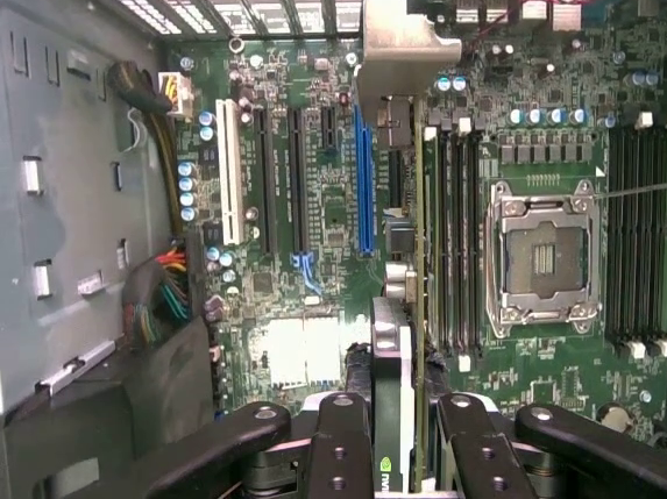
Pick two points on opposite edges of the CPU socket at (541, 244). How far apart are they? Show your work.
True span ≈ 8.3 cm
Edge pixels: (541, 195), (541, 322)
Span in the image = 322 - 195 = 127 px
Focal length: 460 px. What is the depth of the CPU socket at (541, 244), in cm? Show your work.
Depth = focal length * true span / span in the image = 460 * 8.3 / 127 = 30.1 cm
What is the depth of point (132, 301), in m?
0.22
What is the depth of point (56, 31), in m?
0.18
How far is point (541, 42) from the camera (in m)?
0.29
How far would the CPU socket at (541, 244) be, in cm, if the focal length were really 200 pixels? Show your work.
Depth = focal length * true span / span in the image = 200 * 8.3 / 127 = 13.1 cm
